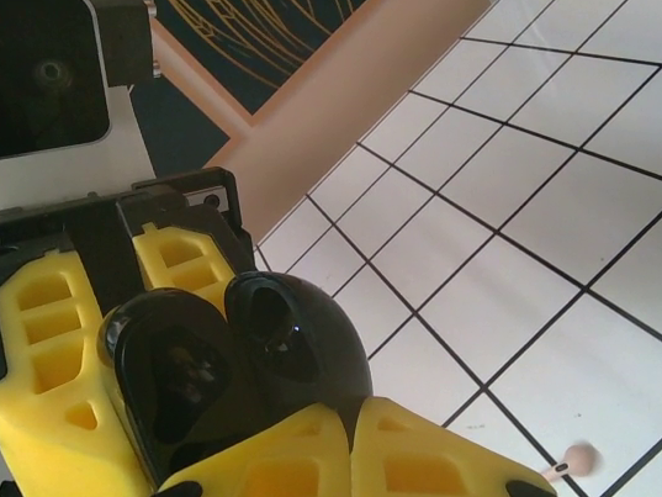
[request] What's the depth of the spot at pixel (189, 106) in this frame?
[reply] 64.6 centimeters
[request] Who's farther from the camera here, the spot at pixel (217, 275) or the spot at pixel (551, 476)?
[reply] the spot at pixel (551, 476)
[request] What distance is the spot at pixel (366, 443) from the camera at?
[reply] 7.3 centimeters
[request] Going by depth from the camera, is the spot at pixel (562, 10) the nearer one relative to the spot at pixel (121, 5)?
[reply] no
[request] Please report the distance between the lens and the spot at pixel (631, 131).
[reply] 38.9 centimeters
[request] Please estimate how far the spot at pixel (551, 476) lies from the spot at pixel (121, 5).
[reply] 31.2 centimeters
